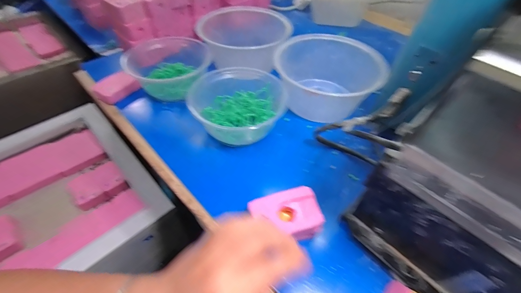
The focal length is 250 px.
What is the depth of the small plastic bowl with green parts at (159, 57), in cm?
42.7
